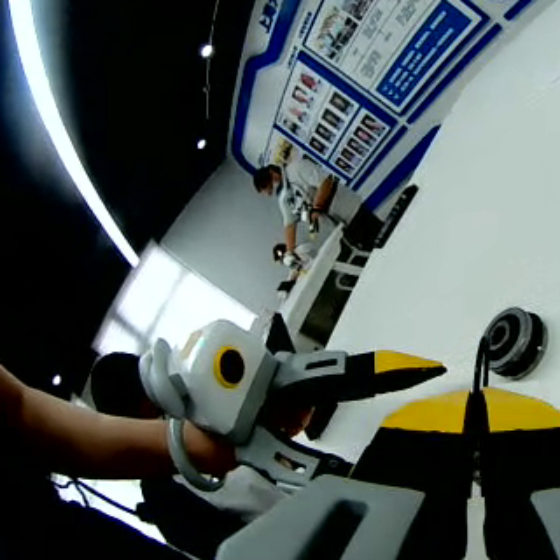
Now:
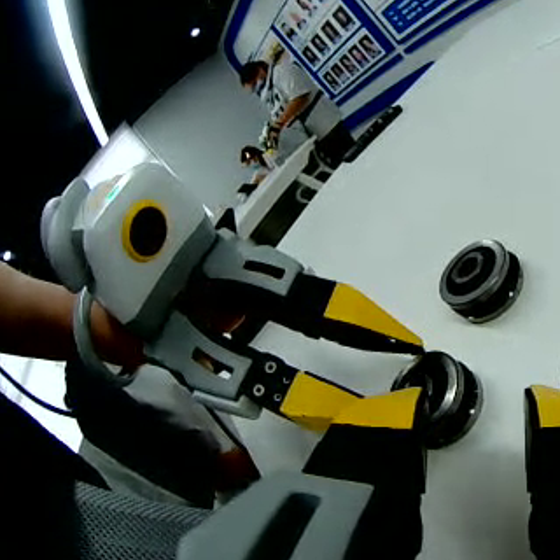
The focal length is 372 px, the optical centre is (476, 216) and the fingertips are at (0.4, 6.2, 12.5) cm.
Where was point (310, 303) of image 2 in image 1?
[363, 370]
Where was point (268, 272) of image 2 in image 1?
[325, 364]
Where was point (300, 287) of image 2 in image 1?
[351, 363]
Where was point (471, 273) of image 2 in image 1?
[502, 340]
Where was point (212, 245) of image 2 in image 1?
[277, 367]
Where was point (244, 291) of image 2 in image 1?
[309, 385]
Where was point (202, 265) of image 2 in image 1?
[273, 380]
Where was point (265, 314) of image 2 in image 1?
[329, 401]
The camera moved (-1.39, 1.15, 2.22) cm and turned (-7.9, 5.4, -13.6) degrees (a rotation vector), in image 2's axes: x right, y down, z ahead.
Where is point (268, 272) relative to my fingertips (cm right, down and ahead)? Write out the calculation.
Same point in image 1: (325, 364)
Lens distortion: too large to triangulate
Depth by eye: about 16.6 cm
Right of the camera: about -10.5 cm
Down from the camera: about 2.8 cm
From the fingertips = (right, down, depth) - fingertips = (-10.5, 2.8, 16.6) - (0.4, 6.2, 12.5) = (-10.9, -3.4, 4.1) cm
If I closed now, would that point be between the fingertips? no
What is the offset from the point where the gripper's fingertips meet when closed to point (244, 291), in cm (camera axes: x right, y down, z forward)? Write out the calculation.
Same point in image 1: (309, 385)
Lens distortion: too large to triangulate
Depth by eye: about 16.0 cm
Right of the camera: about -11.8 cm
Down from the camera: about 3.8 cm
From the fingertips = (right, down, depth) - fingertips = (-11.8, 3.8, 16.0) - (0.4, 6.2, 12.5) = (-12.2, -2.4, 3.5) cm
If I closed now, would that point be between the fingertips? no
